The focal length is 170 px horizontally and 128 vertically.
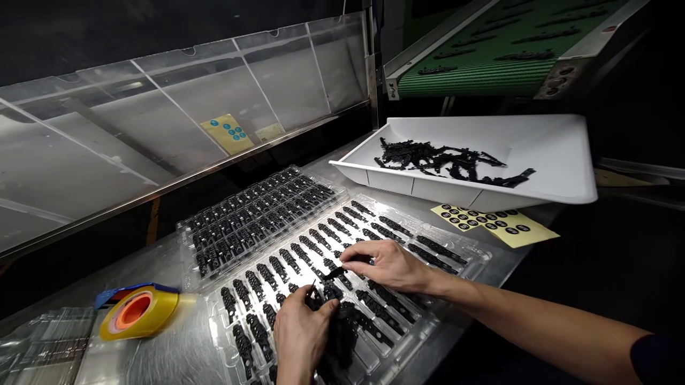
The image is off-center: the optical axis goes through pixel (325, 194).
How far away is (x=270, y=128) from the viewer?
559mm

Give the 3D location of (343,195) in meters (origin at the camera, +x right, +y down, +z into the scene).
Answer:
(0.054, 0.004, 0.499)

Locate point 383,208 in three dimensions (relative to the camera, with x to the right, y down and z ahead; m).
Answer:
(0.150, 0.047, 0.436)

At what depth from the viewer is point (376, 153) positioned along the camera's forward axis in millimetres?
604

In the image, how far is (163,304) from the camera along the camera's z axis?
353 mm

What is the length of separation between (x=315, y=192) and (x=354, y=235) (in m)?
0.203

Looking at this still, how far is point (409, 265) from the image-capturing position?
0.218 m

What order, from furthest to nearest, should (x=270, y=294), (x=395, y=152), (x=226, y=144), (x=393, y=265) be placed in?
(x=395, y=152) → (x=226, y=144) → (x=270, y=294) → (x=393, y=265)

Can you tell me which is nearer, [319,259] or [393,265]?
[393,265]

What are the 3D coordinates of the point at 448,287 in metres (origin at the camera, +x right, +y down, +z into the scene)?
(0.150, 0.150, 0.205)

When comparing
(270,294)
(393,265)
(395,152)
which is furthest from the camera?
(395,152)

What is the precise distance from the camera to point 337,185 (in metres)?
0.507

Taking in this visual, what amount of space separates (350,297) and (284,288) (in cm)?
13.6

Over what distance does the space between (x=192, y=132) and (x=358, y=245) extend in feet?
1.885

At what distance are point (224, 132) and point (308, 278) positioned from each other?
0.558 meters

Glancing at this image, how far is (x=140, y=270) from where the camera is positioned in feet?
1.654

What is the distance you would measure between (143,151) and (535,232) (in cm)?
89.9

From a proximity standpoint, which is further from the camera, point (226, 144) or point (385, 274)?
point (226, 144)

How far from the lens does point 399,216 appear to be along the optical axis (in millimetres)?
406

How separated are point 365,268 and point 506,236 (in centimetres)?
30.5

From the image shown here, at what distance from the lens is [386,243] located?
23.4 centimetres

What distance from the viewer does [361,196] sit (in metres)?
0.485

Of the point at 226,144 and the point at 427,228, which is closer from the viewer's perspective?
the point at 427,228
